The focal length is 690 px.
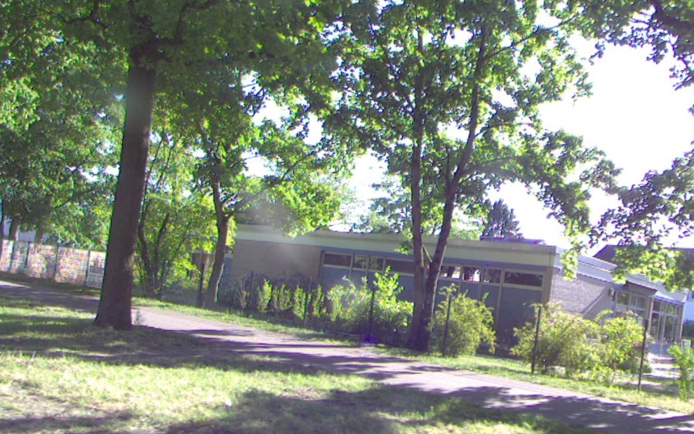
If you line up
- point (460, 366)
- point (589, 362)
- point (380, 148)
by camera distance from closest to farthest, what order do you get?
point (460, 366), point (589, 362), point (380, 148)

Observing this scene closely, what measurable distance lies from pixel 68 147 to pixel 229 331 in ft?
63.2

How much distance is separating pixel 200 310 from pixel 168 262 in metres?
4.27

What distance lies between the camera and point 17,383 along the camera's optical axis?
7.79 meters

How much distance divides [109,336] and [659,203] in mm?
11403

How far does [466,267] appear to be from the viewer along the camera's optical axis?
83.6 feet

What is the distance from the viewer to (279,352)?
14393mm

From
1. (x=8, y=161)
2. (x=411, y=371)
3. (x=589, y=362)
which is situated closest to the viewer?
(x=411, y=371)

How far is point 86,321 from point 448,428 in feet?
33.9

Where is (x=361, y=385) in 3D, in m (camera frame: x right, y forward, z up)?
(0.23, 10.58, -2.50)

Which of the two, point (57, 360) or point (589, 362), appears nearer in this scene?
point (57, 360)

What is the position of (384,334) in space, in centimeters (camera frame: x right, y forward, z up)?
(107, 1955, -322)

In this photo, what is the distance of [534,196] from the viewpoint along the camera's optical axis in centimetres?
1844

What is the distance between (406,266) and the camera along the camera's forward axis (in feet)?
89.7

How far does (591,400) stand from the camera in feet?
38.8

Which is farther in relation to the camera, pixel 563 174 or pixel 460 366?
pixel 563 174

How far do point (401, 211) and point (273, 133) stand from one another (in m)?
32.6

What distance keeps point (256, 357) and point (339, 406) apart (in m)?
4.59

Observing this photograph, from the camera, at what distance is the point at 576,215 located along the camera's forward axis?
17572mm

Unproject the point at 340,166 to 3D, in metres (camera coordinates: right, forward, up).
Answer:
(-0.16, 25.41, 1.70)

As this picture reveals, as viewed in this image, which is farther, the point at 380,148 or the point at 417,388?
the point at 380,148

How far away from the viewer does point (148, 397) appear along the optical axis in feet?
25.0

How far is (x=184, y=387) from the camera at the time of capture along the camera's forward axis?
8.40m
